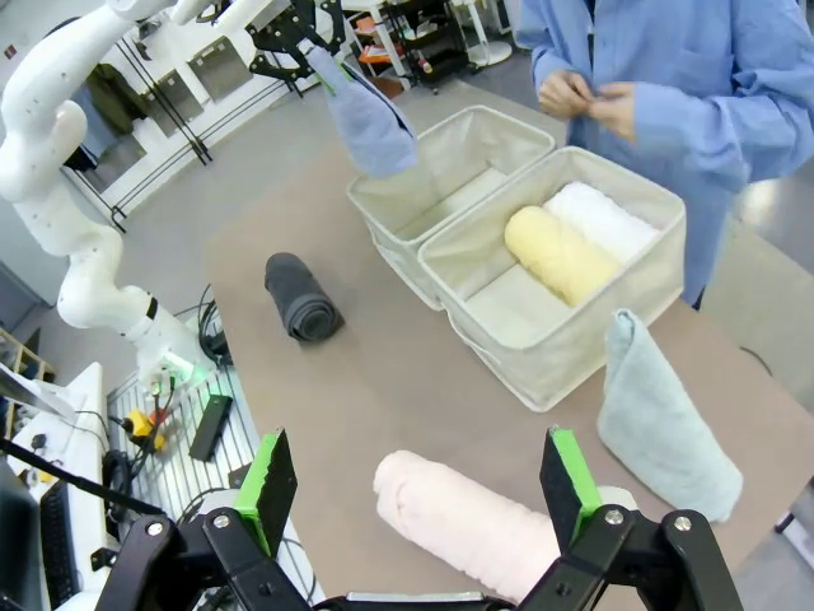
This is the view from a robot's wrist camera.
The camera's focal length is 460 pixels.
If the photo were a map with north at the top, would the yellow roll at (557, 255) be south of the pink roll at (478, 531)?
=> no
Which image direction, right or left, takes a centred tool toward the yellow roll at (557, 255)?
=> right
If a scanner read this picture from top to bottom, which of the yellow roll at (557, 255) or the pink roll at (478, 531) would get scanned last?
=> the pink roll
